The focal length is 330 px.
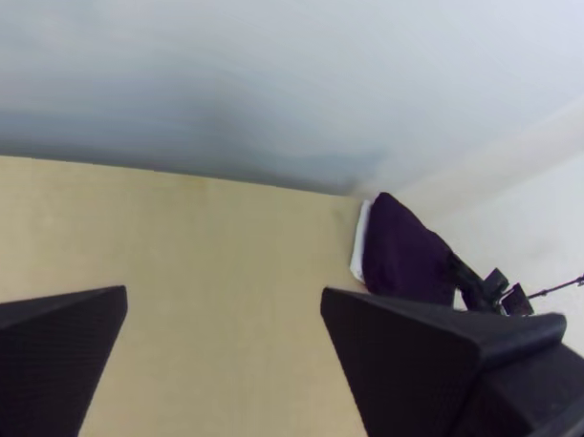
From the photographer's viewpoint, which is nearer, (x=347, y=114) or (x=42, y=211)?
(x=42, y=211)

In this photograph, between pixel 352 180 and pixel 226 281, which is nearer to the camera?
pixel 226 281

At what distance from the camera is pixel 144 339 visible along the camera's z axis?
319 mm

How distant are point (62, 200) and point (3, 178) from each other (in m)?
0.076

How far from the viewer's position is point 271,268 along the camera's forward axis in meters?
0.485

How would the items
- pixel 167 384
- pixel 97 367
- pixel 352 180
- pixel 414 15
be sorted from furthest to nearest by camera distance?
pixel 352 180 → pixel 414 15 → pixel 167 384 → pixel 97 367

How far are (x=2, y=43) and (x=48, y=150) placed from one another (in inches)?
9.89

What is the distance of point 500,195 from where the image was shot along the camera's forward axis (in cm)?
167.4

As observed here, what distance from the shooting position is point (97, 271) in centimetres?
30.6

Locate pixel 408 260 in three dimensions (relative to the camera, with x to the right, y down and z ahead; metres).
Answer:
(0.234, 0.081, 0.624)

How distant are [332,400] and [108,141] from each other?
58.0 cm

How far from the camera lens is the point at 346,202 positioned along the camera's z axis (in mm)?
690

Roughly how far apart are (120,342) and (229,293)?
0.521ft

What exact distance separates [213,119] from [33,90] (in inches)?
11.65

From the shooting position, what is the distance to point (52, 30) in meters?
0.252

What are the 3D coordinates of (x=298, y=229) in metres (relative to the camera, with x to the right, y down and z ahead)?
(0.012, 0.018, 0.556)

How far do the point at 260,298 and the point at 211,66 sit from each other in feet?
1.082

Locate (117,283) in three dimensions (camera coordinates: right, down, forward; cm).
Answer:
(-18.7, 7.3, 31.7)

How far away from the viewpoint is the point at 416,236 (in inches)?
25.40

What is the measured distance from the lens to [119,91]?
0.390 metres

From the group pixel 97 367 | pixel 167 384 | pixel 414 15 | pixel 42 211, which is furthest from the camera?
pixel 414 15

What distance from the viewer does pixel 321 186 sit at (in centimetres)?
94.1

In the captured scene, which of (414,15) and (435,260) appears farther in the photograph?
(435,260)
